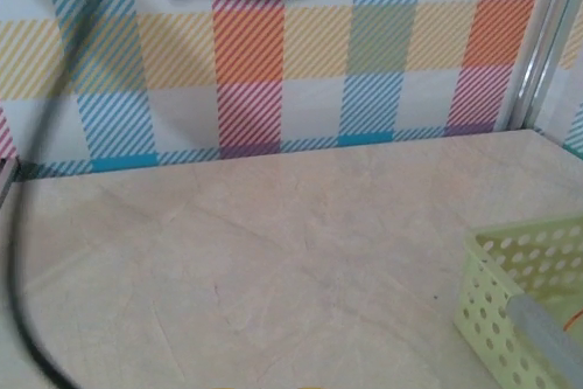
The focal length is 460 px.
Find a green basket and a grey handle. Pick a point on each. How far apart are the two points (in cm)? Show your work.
Green basket: at (535, 276), depth ≈ 35.6 cm
Grey handle: at (571, 361), depth ≈ 22.9 cm
Gap across the image ≈ 6.7 cm
Depth gap = 35.6 - 22.9 = 12.7 cm
Total distance = √(gap across the image² + depth gap²) = √(6.7² + 12.7²) = 14.4 cm
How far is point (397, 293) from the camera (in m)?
0.386
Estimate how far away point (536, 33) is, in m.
0.630
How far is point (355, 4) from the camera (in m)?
0.561
